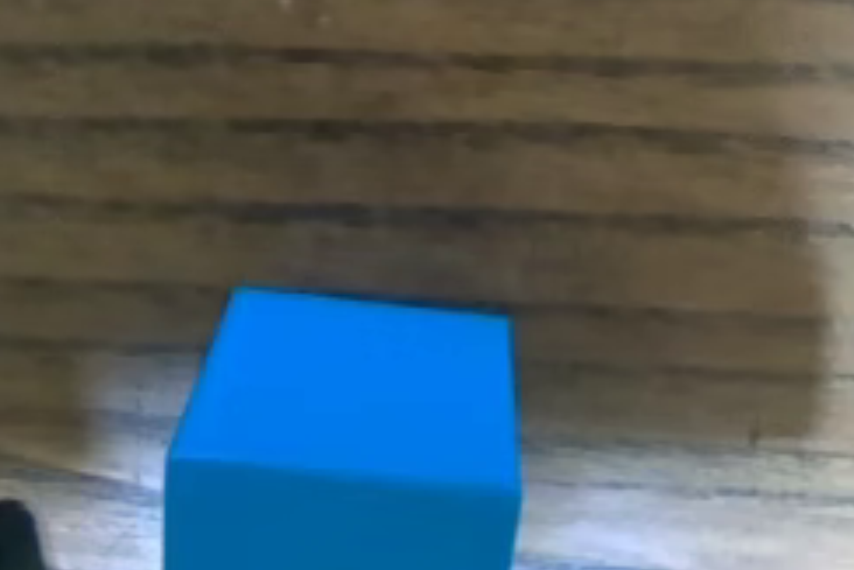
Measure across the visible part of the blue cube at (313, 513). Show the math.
Actual size ≈ 2.5 cm
Edges: (167, 501), (512, 531)
Size in pixels = √((512 − 167)² + (531 − 501)²) = 346 px
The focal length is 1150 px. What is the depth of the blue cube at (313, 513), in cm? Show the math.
Distance = focal length × actual size ÷ size in pixels = 1150 × 2.5 ÷ 346 = 8.3 cm
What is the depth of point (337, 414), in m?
0.089
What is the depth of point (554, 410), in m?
0.112
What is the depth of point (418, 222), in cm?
10.4
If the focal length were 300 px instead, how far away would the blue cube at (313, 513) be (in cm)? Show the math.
Distance = focal length × actual size ÷ size in pixels = 300 × 2.5 ÷ 346 = 2.2 cm
